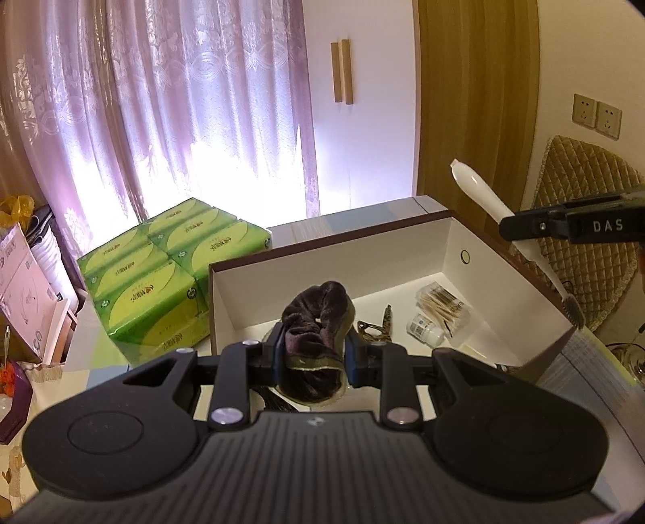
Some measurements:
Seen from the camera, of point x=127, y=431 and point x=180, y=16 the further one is point x=180, y=16.
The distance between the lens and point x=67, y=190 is 1.049 m.
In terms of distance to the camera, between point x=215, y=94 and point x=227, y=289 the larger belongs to point x=215, y=94.
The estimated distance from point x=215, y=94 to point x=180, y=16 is 0.440 m.
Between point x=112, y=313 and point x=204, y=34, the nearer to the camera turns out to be point x=112, y=313.
